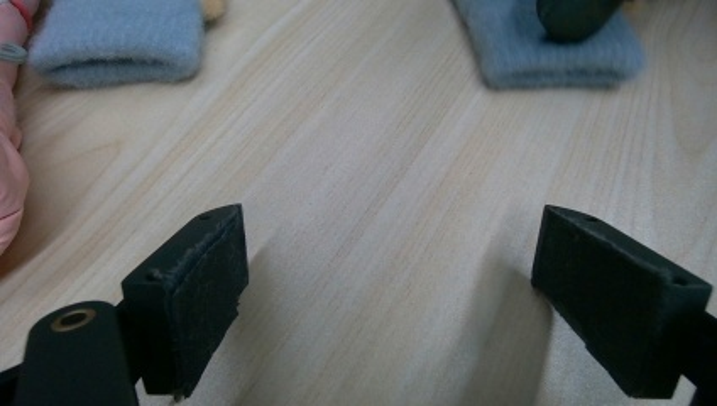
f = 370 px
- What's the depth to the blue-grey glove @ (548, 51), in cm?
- 12.9 centimetres, roughly.
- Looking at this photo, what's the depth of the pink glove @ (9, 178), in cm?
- Depth: 9.2 centimetres.
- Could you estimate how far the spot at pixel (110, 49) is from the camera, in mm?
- 125 millimetres from the camera.
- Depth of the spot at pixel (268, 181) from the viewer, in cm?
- Estimated at 11.9 centimetres.
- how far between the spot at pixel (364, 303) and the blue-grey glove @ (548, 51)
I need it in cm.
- approx 10.8 centimetres
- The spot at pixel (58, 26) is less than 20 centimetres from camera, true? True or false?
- true
